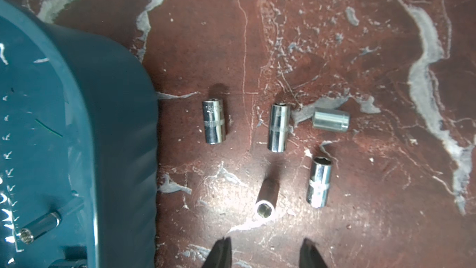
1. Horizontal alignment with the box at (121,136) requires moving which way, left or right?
Confirmed: left.
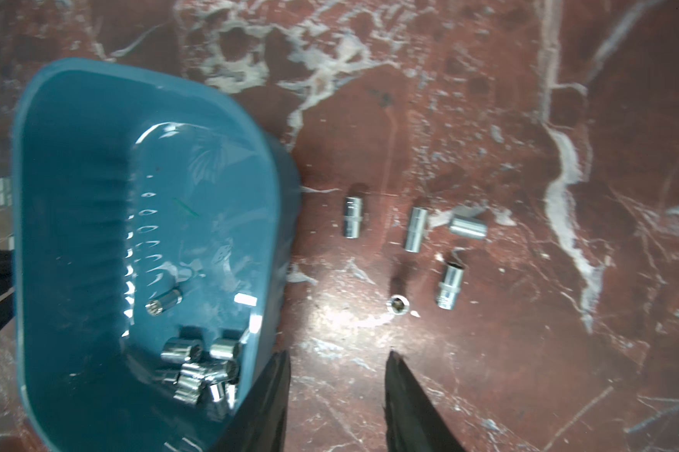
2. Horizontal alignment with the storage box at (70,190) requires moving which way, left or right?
Confirmed: left.
